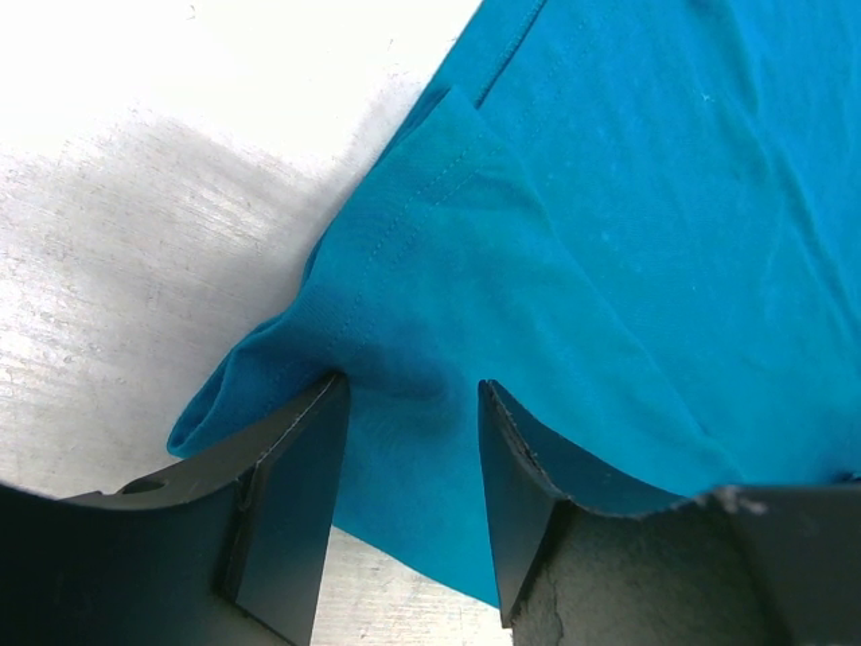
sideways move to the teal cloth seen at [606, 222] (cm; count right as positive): 6.8
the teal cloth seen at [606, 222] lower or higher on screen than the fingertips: higher
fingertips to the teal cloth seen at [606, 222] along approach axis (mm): 69
